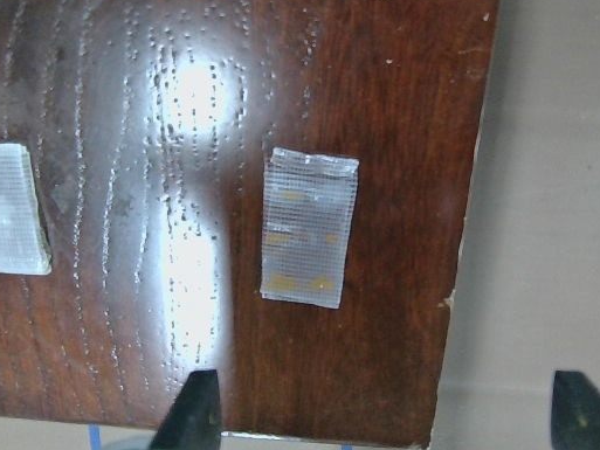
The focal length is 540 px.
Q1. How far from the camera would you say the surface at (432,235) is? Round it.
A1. The surface at (432,235) sits about 8 inches away.

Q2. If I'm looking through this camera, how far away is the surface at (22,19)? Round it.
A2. Around 7 inches.

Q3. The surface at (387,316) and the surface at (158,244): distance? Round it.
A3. Approximately 4 inches.

